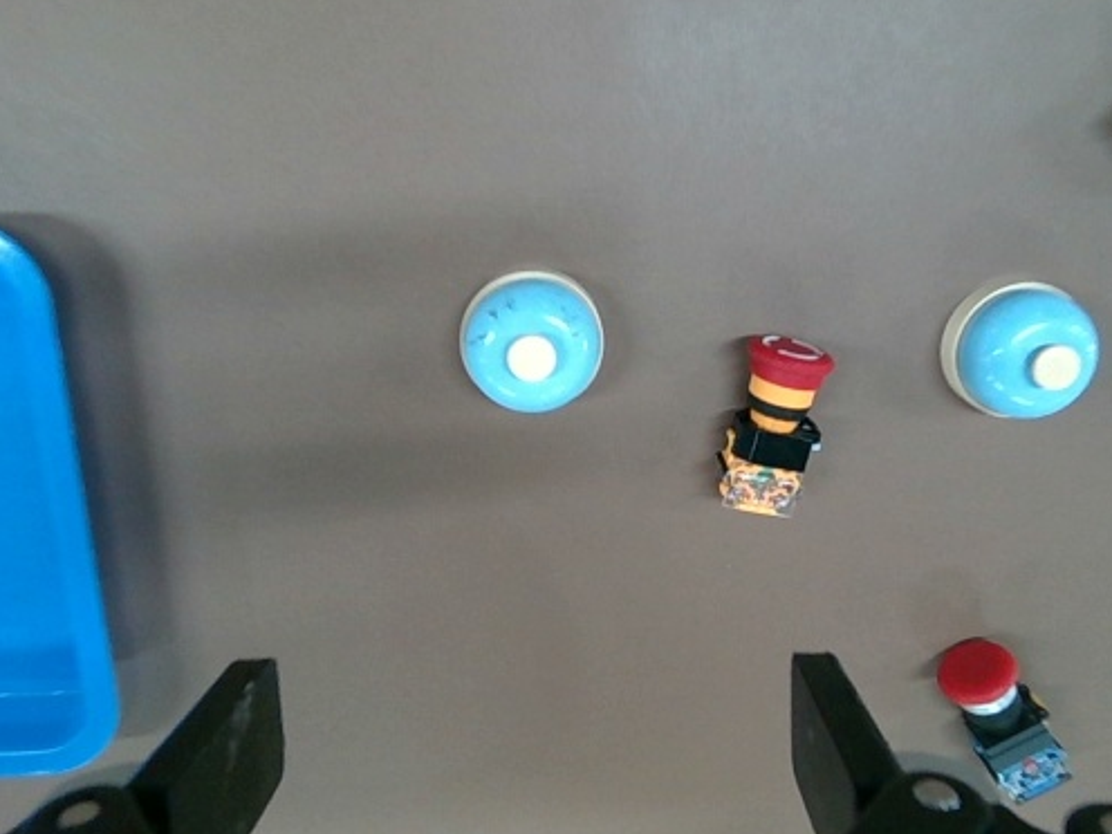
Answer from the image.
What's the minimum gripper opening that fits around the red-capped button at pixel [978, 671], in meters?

Close to 0.036 meters.

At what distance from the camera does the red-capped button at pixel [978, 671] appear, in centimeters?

Looks like 42.3 centimeters.

